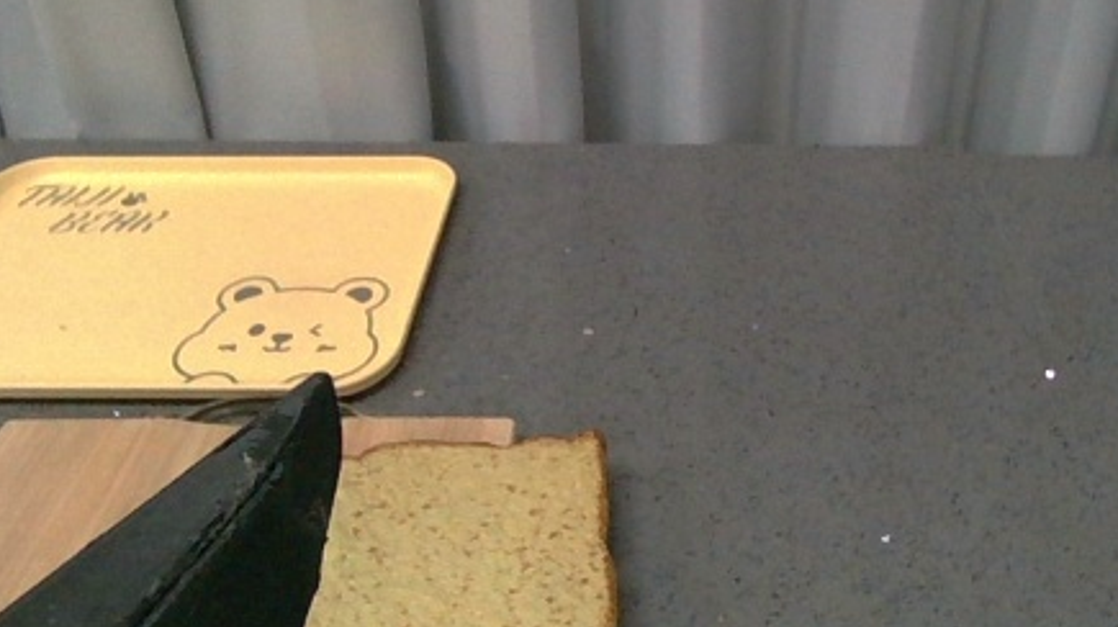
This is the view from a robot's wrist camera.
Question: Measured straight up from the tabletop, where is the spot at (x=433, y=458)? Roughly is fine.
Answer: About 3 centimeters

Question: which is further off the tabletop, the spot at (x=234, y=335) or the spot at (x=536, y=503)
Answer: The spot at (x=536, y=503)

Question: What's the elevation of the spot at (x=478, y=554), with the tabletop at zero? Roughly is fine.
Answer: About 3 centimeters

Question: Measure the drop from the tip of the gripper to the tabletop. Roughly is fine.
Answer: About 28 centimeters

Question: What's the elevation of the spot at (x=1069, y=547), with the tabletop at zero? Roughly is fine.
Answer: About 0 centimeters

